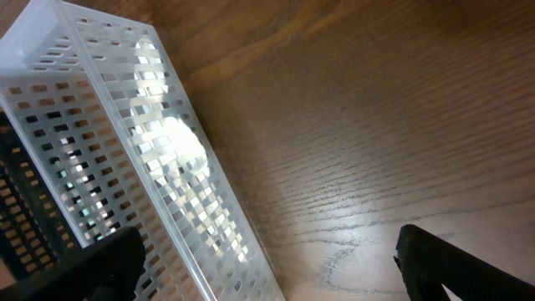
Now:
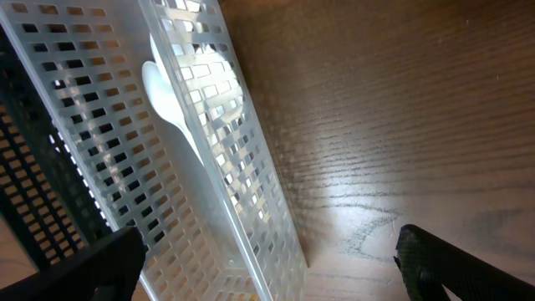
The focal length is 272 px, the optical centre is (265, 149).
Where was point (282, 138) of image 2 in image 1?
[245, 185]
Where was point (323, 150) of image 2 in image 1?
[280, 193]
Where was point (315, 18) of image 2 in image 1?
[255, 86]
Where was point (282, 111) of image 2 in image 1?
[241, 162]
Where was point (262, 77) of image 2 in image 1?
[221, 135]
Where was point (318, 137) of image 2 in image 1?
[274, 182]
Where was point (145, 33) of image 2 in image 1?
[125, 106]
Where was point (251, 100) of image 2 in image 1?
[215, 155]
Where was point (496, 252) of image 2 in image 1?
hidden
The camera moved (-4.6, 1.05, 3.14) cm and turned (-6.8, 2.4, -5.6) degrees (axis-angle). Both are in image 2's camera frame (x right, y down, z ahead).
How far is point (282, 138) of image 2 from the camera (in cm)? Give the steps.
Match in image 1: (245, 185)
Lens distortion: small
With the camera's turn undone = (245, 185) rotated by (6.8, -2.4, 5.6) degrees = (232, 150)
Parallax in x = 232 − 282 = -50 px
Pixels from centre = 232 − 265 = -33 px
Depth = (focal length × move right − pixels from centre × move ahead) / parallax = (272 × (-4.6) − (-33) × 3.14) / (-50) = (-1251.2 − (-103.62)) / (-50) = -1147.58 / (-50) = 23.0 cm
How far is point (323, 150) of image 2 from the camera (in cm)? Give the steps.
Match in image 1: (280, 193)
Lens distortion: small
With the camera's turn undone = (280, 193) rotated by (6.8, -2.4, 5.6) degrees = (266, 161)
Parallax in x = 266 − 323 = -57 px
Pixels from centre = 266 − 265 = 1 px
Depth = (focal length × move right − pixels from centre × move ahead) / parallax = (272 × (-4.6) − 1 × 3.14) / (-57) = (-1251.2 − 3.14) / (-57) = -1254.34 / (-57) = 22.0 cm
